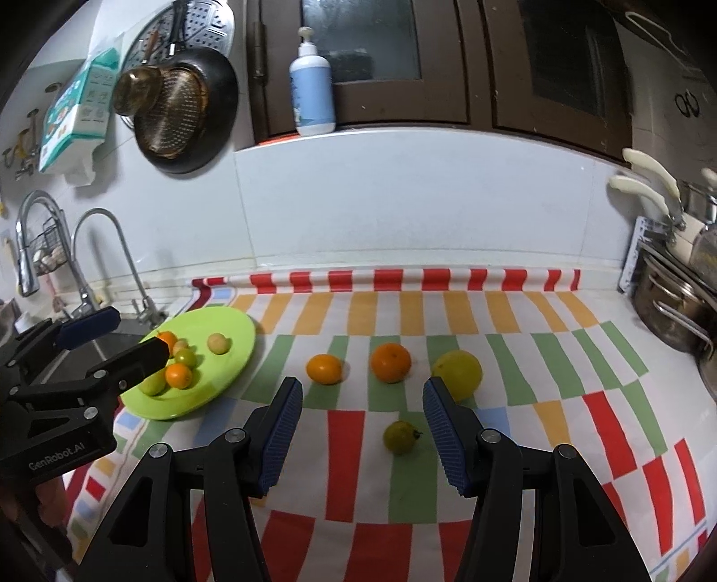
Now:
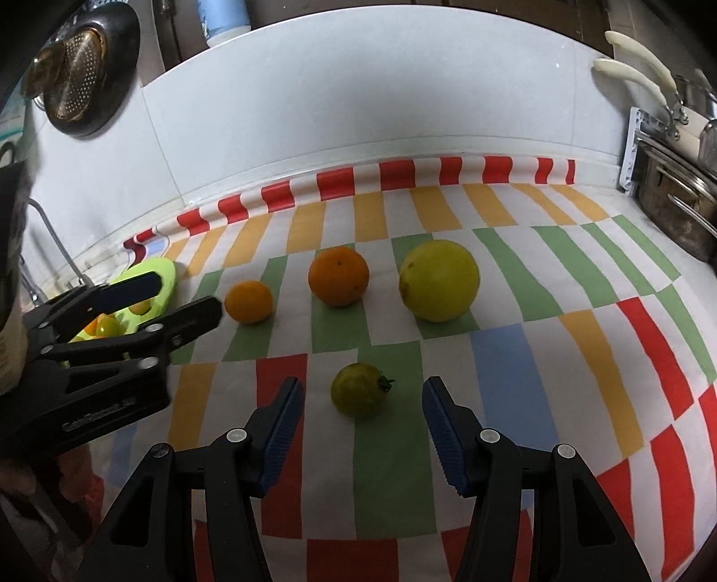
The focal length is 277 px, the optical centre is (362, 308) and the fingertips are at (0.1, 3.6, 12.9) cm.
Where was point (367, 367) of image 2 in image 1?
[406, 423]
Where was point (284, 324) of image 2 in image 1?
[348, 388]
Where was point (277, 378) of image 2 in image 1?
[343, 425]
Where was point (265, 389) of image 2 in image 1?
[335, 432]
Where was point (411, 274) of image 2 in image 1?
[440, 371]
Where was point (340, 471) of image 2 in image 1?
[382, 483]
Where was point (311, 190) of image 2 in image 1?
[367, 280]
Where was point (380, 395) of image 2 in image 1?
[413, 441]
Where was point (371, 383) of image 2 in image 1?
[408, 433]
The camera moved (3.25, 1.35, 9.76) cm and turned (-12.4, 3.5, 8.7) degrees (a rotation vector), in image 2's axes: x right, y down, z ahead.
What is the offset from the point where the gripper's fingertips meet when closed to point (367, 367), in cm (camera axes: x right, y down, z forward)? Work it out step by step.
In image 1: (406, 423)
Lens distortion: too large to triangulate
Depth ~ 13.5 cm
Right of the camera = (x - centre x) * depth / focal length = (367 - 362) * 13.5 / 277 = 0.2 cm
Down from the camera = (y - centre y) * depth / focal length = (367 - 308) * 13.5 / 277 = 2.9 cm
Offset = (right, down, depth) - fingertips = (0.2, 2.9, 13.5) - (0.1, 3.6, 12.9) = (0.1, -0.7, 0.6) cm
Would closing now pinch that exact spot? maybe
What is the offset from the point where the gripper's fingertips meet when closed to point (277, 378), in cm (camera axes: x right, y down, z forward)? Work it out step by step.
In image 1: (343, 425)
Lens distortion: too large to triangulate
Depth ~ 16.2 cm
Right of the camera ~ -5.3 cm
Down from the camera ~ 4.3 cm
Offset = (right, down, depth) - fingertips = (-5.3, 4.3, 16.2) - (0.1, 3.6, 12.9) = (-5.4, 0.7, 3.3) cm
Would closing now pinch that exact spot? no
